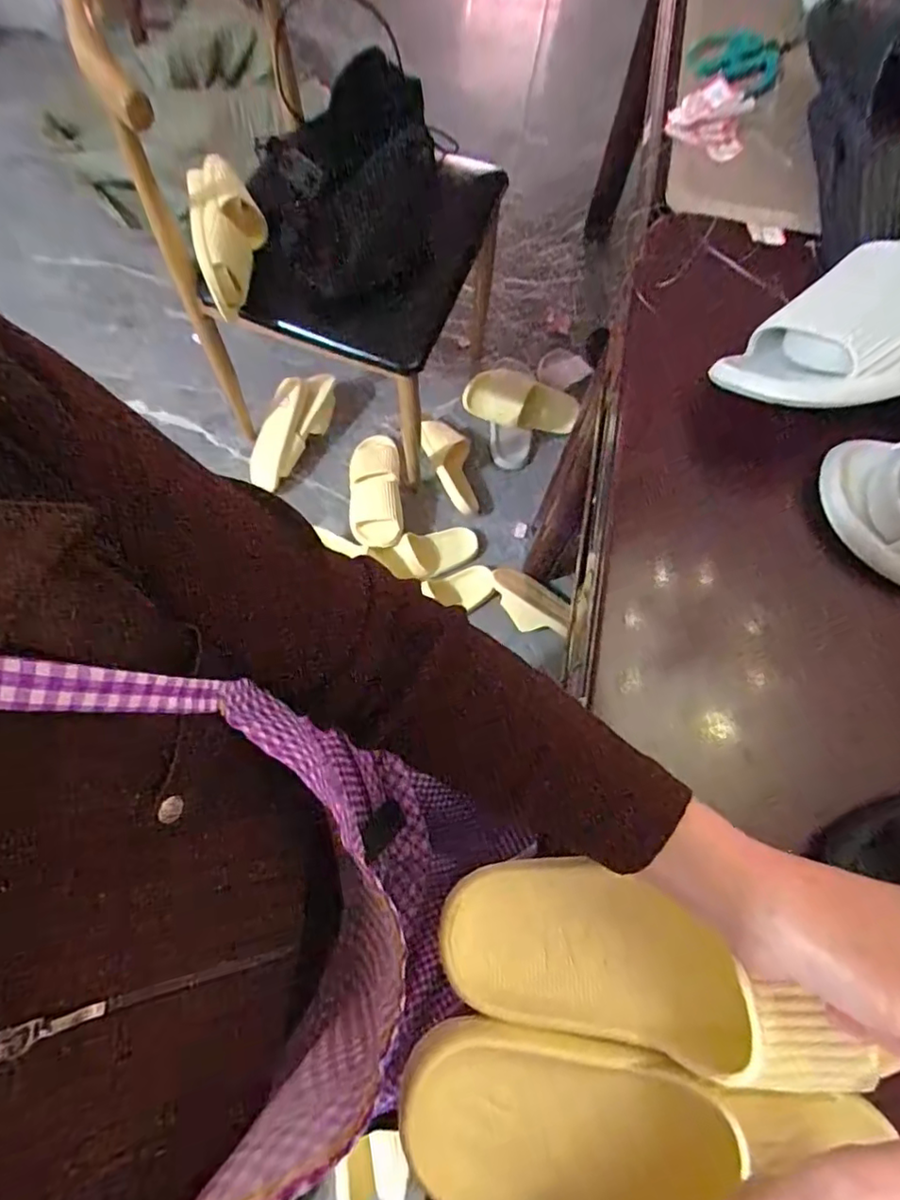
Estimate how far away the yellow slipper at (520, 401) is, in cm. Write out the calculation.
Opposite edges: (466, 386), (577, 418)
True size across the line of sight ~ 25.4 cm
Size in the image = sqrt((577 - 466)**2 + (418 - 386)**2) = 116 px
Focal length ~ 580 px
Depth = focal length * true size / size in the image = 580 * 25.4 / 116 = 127.0 cm
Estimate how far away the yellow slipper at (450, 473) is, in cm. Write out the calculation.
Opposite edges: (448, 424), (460, 513)
True size across the line of sight ~ 19.7 cm
Size in the image = sqrt((460 - 448)**2 + (513 - 424)**2) = 90 px
Depth = focal length * true size / size in the image = 580 * 19.7 / 90 = 127.0 cm
